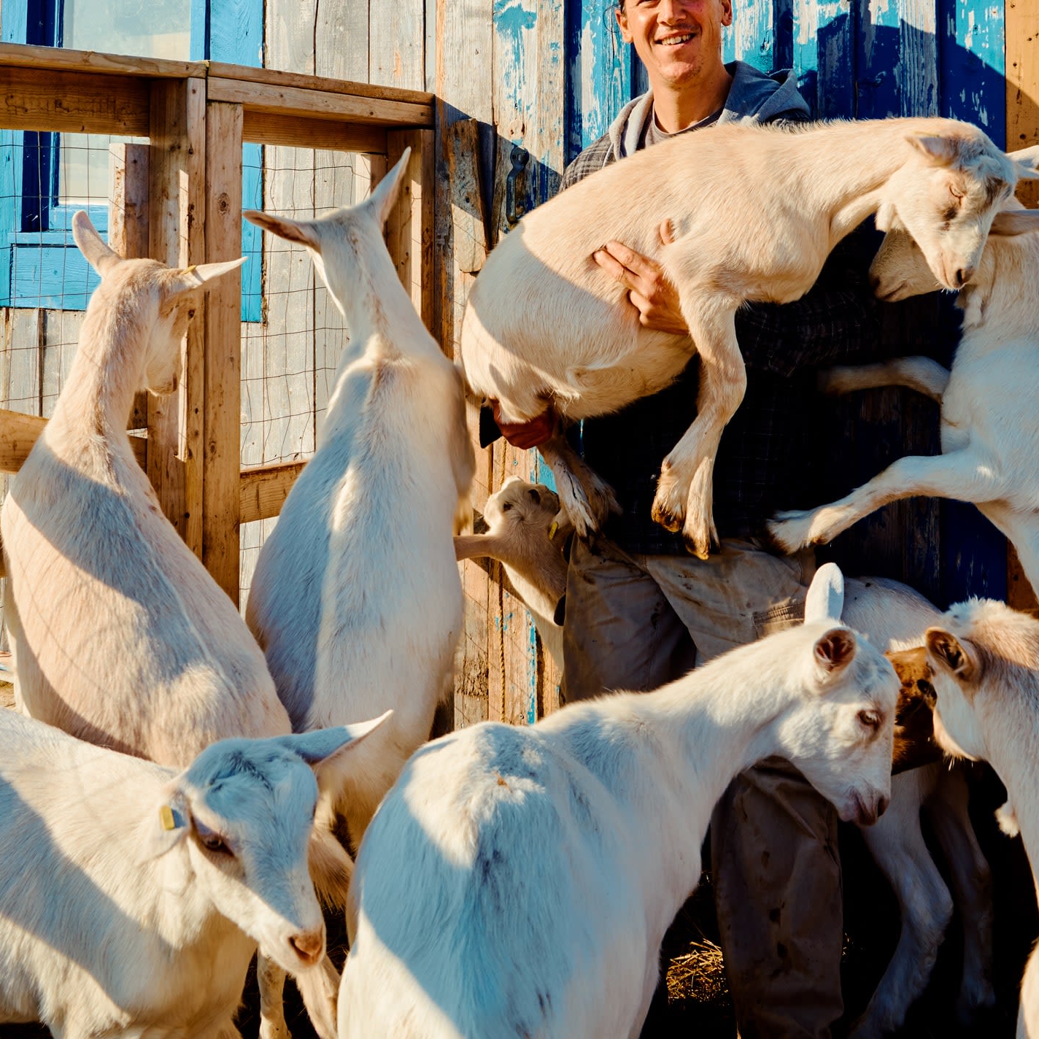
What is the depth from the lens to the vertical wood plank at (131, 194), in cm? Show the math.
Edge pixels: (130, 143), (127, 258)
True span parallel to the image plane ≈ 37.2 cm
Apparent span = sqrt((130 - 127)^2 + (258 - 143)^2) = 115 px
Focal length ≈ 1250 px
Distance = focal length * true span / apparent span = 1250 * 37.2 / 115 = 404.3 cm
